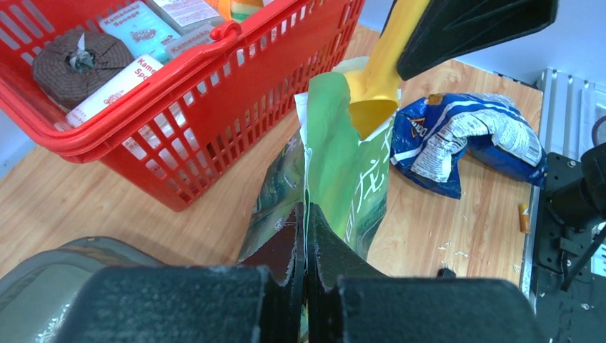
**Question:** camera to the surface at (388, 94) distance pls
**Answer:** around 21.7 cm

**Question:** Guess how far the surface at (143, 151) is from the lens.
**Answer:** around 27.3 cm

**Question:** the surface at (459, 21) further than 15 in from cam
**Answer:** no

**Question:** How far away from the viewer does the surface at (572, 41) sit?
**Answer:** around 55.5 cm

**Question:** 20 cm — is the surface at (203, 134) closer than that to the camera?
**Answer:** no

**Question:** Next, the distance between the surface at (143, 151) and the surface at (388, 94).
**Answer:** around 21.3 cm

